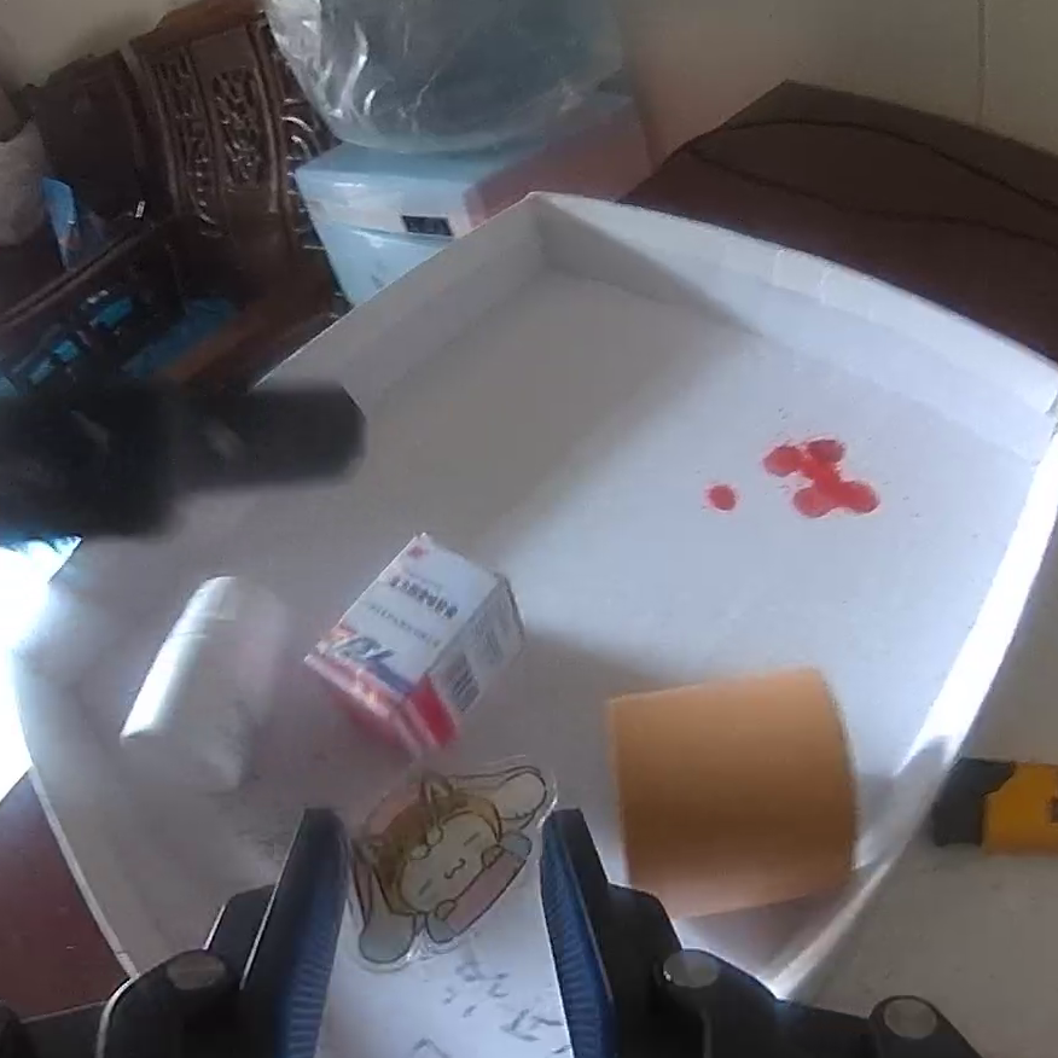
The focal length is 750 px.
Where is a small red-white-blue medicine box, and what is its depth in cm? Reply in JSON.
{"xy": [419, 651], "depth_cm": 18.5}
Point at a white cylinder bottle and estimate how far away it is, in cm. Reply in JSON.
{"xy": [208, 687], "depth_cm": 19.6}
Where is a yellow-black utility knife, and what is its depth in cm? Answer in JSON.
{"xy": [1053, 808], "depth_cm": 13.5}
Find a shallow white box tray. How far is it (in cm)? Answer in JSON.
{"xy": [1041, 530], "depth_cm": 14.6}
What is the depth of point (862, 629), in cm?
18.8
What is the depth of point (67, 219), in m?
1.15
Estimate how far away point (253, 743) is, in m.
0.22
